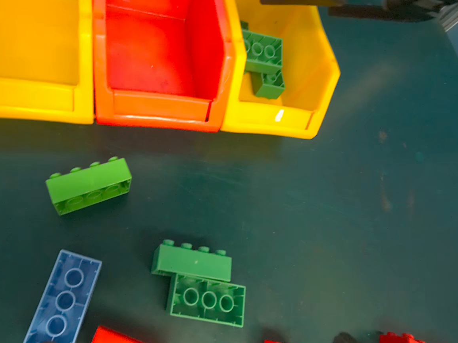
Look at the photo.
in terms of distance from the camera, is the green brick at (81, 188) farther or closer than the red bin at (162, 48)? closer
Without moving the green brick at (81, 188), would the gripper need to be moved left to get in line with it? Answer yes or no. Yes.
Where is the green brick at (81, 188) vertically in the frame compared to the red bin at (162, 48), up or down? down
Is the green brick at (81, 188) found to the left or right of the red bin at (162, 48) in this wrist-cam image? left
